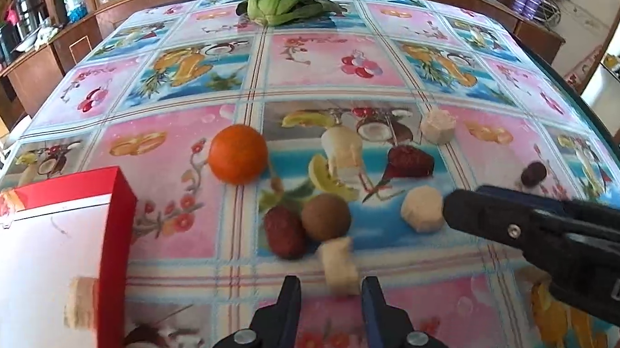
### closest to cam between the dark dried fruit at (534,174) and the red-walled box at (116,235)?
The red-walled box

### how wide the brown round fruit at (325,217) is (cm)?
Approximately 2.3 centimeters

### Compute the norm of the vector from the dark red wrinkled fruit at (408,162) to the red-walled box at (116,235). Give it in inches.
Approximately 6.6 inches

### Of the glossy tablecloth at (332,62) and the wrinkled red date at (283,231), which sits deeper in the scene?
The glossy tablecloth

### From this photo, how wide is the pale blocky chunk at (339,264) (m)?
Approximately 0.014 meters

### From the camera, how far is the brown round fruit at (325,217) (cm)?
Approximately 12.6 centimeters

